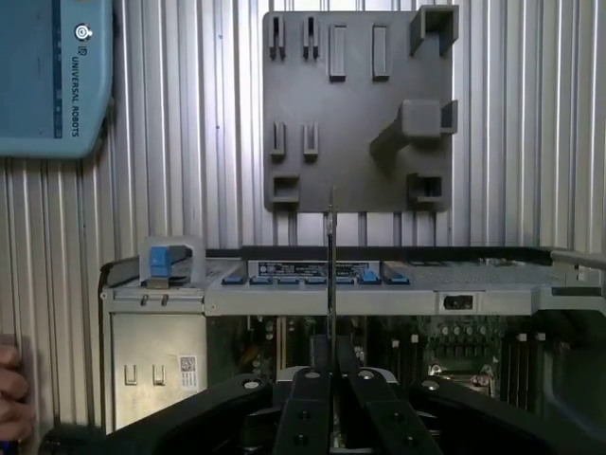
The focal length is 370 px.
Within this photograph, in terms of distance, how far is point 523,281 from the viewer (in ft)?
0.939

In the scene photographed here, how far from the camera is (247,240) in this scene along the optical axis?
422 mm

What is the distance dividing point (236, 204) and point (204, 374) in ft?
0.673

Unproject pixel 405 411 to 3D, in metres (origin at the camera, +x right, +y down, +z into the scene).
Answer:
(0.024, 0.042, 0.086)

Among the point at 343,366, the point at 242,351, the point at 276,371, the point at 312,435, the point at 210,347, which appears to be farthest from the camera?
the point at 276,371

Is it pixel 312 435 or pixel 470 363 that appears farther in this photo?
pixel 470 363

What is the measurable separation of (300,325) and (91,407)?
10.37 inches

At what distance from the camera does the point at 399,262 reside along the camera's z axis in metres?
0.399

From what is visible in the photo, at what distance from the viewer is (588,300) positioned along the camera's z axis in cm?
26.9

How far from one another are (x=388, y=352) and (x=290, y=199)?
19.7cm

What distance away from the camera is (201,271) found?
284 mm

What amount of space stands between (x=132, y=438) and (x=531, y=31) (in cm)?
52.1

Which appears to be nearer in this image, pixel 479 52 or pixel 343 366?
pixel 343 366

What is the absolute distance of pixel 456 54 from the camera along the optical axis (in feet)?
1.357

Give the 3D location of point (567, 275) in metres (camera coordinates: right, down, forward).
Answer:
(0.204, 0.033, 0.283)

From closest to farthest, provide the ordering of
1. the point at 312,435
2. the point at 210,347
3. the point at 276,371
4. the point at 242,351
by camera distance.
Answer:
1. the point at 312,435
2. the point at 210,347
3. the point at 242,351
4. the point at 276,371

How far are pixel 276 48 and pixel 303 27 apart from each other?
0.037 m

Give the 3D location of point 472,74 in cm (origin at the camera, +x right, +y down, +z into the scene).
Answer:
(19.0, -17.7, 41.4)

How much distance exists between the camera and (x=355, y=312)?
252 mm

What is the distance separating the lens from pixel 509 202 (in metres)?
0.421

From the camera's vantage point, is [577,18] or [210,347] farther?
[577,18]

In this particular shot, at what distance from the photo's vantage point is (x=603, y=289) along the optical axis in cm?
26.8

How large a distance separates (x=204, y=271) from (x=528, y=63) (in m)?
0.418
